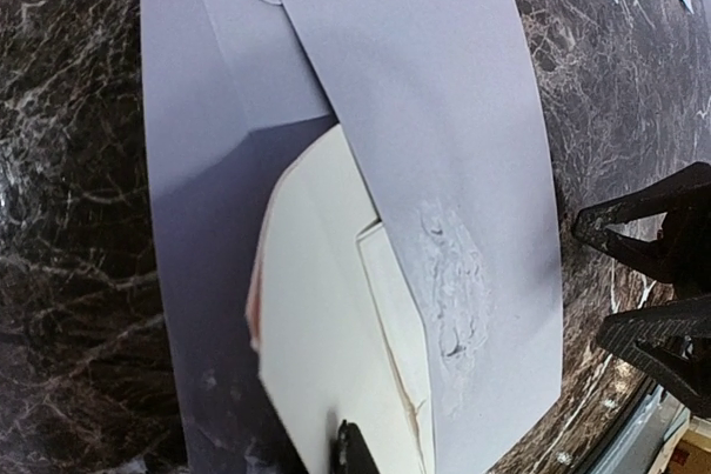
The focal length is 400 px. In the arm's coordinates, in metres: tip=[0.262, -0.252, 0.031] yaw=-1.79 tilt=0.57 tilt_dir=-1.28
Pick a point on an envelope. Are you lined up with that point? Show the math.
Envelope: at (394, 41)
Going straight down, the gripper lands at: (304, 407)
Error right in the image ≈ 0.029 m
Error up in the image ≈ 0.102 m
Image right, in the arm's axes = (cos(yaw), sin(yaw)) = (cos(-1.79), sin(-1.79)) = (-0.217, -0.976)
Image up, in the arm's axes = (-sin(yaw), cos(yaw)) = (0.976, -0.217)
Move = error right * image right + error up * image up = 0.029 * (-0.217, -0.976) + 0.102 * (0.976, -0.217) = (0.093, -0.050) m
New position = tip + move = (0.262, -0.252) + (0.093, -0.050) = (0.355, -0.302) m
Length of the move = sqrt(0.093^2 + (-0.050)^2) = 0.106 m
Lined up (within 0.02 m)? 0.106 >= 0.02, so no
